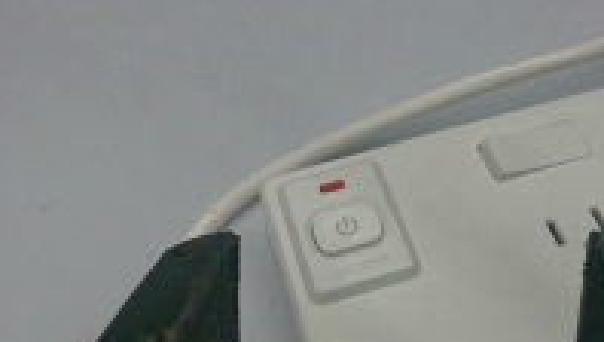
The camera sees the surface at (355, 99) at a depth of 9.2 in.
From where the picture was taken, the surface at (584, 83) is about 9.0 in away.
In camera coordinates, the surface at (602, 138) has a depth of 7.2 in.
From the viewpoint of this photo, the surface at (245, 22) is 10.4 in away.
